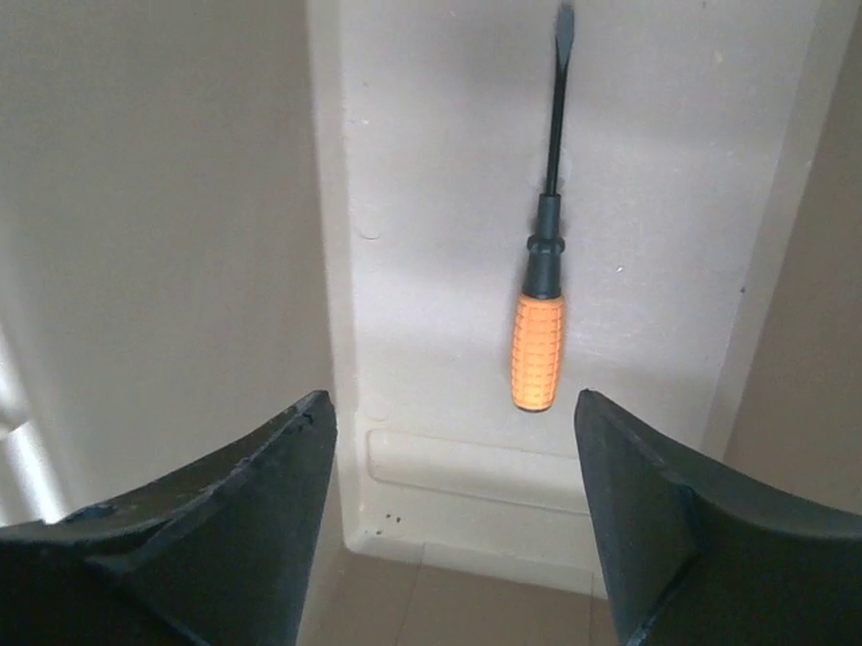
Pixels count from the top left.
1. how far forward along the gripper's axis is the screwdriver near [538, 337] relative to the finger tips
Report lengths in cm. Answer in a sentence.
In the pointing direction, the distance still to close between the jaws and the screwdriver near [538, 337] is 7.5 centimeters.
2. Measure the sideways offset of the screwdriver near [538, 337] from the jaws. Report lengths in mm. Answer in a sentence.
The left/right displacement of the screwdriver near [538, 337] relative to the tool tip is 34 millimeters right.
